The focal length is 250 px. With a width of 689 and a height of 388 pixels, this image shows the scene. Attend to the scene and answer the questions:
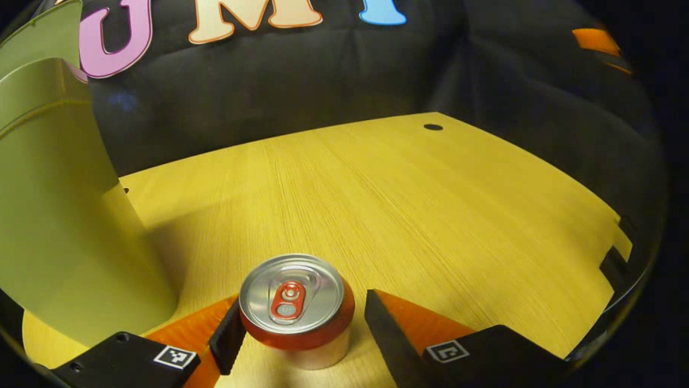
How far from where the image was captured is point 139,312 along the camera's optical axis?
13.4 cm

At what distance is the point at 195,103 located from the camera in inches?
18.61

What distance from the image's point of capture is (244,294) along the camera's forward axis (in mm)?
107

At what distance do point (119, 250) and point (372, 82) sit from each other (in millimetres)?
684

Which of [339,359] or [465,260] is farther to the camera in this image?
[465,260]

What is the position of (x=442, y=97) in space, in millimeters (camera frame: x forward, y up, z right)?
(684, 350, 332)

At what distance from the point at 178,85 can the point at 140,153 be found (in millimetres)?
240

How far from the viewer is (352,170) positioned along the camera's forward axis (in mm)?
411

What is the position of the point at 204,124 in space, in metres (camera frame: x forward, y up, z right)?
(0.516, 0.203, -0.350)

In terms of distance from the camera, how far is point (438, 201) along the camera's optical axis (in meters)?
0.33

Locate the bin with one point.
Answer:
(41,218)

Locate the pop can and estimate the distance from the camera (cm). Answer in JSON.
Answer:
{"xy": [296, 310], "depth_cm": 10.2}

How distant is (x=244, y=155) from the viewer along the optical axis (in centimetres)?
50.2

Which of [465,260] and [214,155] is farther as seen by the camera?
[214,155]

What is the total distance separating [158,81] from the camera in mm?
395

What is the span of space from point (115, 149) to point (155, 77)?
0.859ft

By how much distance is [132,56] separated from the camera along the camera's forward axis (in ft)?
1.04

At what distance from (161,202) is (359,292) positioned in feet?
1.30

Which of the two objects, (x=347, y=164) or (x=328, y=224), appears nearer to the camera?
(x=328, y=224)
